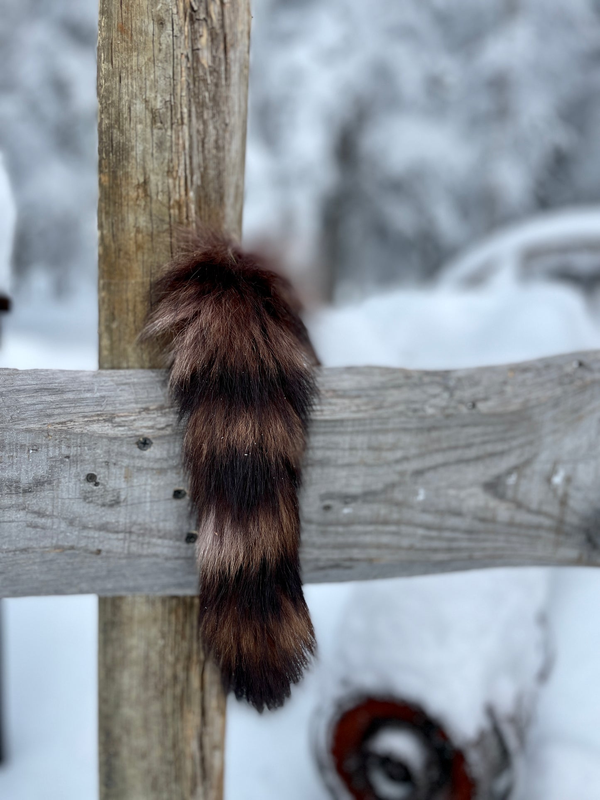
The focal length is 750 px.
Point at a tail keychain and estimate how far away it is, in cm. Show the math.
Location: (241, 455)
Edges: (219, 238), (267, 705)
Span in pixels = sqrt((267 - 219)**2 + (705 - 238)**2) = 469 px
Real span ~ 27.5 cm
Distance = focal length * real span / span in pixels = 750 * 27.5 / 469 = 44.0 cm
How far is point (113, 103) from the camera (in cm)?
47.6
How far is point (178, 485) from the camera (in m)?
0.48
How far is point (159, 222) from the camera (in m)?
0.50
